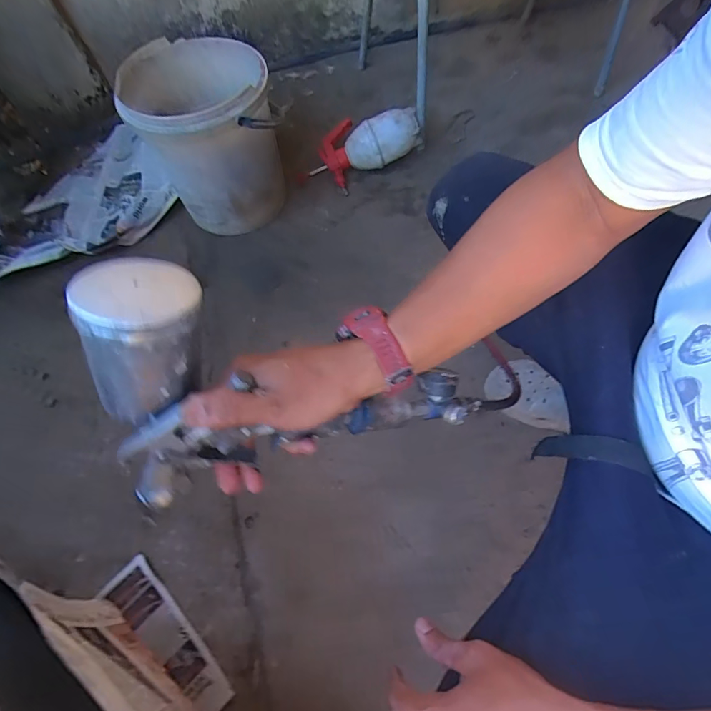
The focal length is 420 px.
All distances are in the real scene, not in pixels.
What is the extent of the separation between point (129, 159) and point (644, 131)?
3.833ft

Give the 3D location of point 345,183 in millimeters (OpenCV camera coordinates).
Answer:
(-24, -426, 1039)

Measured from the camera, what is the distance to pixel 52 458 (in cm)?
79.7

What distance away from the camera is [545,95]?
1183 mm

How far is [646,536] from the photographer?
0.369 m

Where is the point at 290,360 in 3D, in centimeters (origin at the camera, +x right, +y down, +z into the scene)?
(-4.8, 0.3, 30.8)

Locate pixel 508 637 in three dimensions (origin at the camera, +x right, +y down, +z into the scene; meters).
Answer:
(0.134, 0.248, 0.369)

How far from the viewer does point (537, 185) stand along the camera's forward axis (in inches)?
12.78

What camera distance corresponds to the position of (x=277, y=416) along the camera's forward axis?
0.293 meters

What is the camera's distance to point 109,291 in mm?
263

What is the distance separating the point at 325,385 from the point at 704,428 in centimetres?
26.2

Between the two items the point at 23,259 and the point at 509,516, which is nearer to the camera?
the point at 509,516

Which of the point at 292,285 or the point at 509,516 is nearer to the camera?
the point at 509,516

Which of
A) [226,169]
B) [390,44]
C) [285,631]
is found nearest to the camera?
[285,631]

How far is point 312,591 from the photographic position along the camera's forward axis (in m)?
0.685

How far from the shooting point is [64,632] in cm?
44.1

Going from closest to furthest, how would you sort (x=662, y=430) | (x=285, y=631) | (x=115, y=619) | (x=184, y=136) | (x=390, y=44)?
(x=662, y=430) → (x=115, y=619) → (x=285, y=631) → (x=184, y=136) → (x=390, y=44)

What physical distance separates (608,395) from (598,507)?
0.106m

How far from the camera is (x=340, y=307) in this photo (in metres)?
0.905

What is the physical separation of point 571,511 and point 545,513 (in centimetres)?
32.4

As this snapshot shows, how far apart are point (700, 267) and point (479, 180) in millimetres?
259

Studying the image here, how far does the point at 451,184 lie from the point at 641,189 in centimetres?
24.6

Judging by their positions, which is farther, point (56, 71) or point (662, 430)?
point (56, 71)
